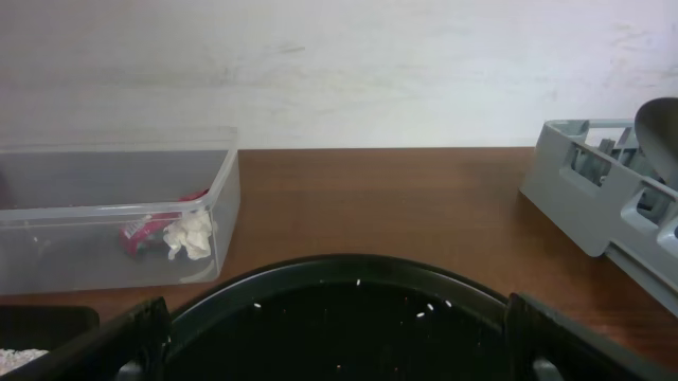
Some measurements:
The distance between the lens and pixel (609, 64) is five hundred seventy-four millimetres.
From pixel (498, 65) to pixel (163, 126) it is five hundred seventy-five millimetres.
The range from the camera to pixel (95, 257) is three hundred one millimetres.
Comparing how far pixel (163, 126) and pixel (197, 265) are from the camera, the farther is pixel (163, 126).
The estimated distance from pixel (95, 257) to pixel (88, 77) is three hundred eighty-nine millimetres.
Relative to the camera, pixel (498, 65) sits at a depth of five hundred sixty-seven millimetres.
